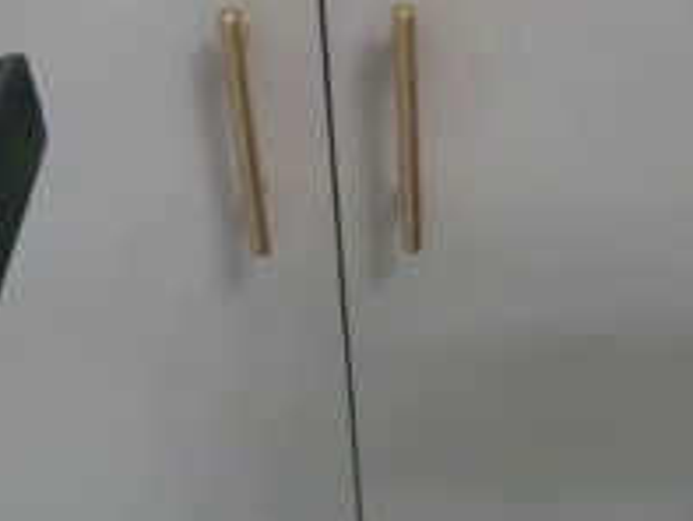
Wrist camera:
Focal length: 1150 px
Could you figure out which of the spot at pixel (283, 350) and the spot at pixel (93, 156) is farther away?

spot at pixel (283, 350)

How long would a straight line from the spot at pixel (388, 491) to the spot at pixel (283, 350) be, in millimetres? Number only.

157

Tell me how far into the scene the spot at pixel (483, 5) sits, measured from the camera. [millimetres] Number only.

542

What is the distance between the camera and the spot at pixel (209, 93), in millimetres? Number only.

580

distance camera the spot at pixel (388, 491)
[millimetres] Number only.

808

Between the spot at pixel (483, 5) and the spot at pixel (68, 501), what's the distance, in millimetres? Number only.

471

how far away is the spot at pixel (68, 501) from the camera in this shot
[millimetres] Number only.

815

